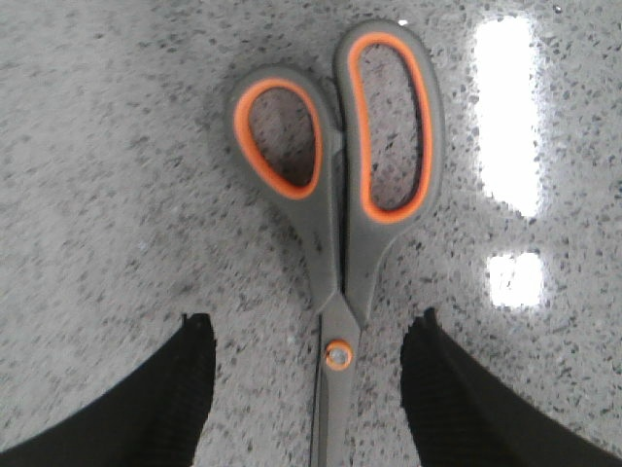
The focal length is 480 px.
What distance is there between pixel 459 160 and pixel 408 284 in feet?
0.17

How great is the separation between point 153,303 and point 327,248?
8.2cm

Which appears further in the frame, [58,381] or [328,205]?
[58,381]

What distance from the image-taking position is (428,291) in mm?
184

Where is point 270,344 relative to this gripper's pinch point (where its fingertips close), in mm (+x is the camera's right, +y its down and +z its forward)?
(-17, 21, 82)

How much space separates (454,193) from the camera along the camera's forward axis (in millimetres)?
175

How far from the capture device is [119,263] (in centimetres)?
20.2

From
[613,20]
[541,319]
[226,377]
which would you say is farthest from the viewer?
[226,377]

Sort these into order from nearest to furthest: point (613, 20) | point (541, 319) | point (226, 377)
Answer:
point (613, 20) < point (541, 319) < point (226, 377)

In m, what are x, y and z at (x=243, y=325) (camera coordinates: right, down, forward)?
(-0.028, 0.046, 0.199)

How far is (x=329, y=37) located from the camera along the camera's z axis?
6.82 inches

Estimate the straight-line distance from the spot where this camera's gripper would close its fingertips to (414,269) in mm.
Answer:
79

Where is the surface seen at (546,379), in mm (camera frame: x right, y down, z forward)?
(88, 62, 182)

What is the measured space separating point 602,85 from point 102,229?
7.64 inches

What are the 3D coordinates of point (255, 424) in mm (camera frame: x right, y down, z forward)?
(-24, 90, 206)

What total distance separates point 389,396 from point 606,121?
0.13m

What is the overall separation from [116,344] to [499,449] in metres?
0.18

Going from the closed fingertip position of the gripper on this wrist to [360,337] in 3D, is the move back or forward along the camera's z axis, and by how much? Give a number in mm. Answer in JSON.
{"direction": "forward", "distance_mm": 69}

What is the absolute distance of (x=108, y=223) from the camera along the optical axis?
0.656 feet

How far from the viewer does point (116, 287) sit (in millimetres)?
205

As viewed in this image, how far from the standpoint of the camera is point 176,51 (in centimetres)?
18.3

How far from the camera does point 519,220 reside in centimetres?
17.3

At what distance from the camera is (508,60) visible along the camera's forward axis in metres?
0.16

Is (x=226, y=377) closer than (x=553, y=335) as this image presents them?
No

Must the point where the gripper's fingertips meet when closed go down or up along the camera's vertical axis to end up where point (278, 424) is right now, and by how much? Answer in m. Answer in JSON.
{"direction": "down", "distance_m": 0.056}

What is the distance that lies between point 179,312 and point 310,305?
56mm

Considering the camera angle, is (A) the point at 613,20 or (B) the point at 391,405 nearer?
(A) the point at 613,20
